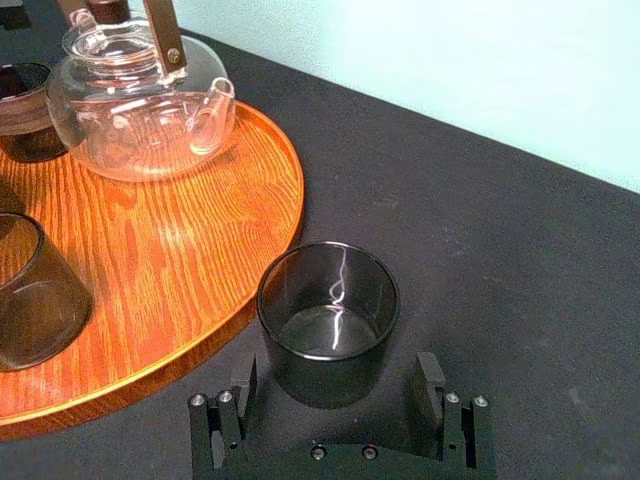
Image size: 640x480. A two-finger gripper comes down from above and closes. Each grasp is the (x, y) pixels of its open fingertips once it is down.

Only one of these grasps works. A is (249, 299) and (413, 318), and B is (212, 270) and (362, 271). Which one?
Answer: A

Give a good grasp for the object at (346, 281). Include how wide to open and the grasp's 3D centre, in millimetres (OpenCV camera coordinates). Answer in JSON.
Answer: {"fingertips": [[241, 325], [414, 326]], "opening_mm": 88, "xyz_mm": [3, 41, 201]}

